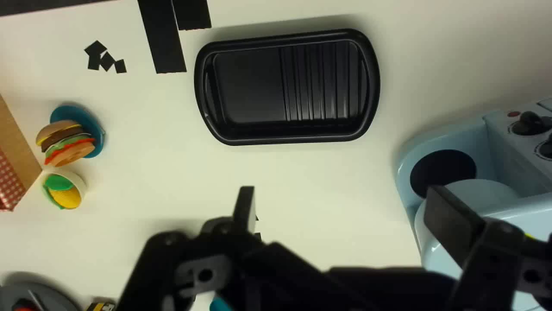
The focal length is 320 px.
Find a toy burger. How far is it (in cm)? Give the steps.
Location: (64, 141)
Edges: (57, 121), (73, 161)
Span in pixels = √((73 - 57)² + (161 - 121)²) = 43 px
Real span ≈ 6.9 cm
Depth = focal length · real span / span in pixels = 320 · 6.9 / 43 = 51.3 cm
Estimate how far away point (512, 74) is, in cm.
41.2
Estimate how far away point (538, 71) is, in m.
0.406
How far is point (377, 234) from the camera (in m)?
0.567
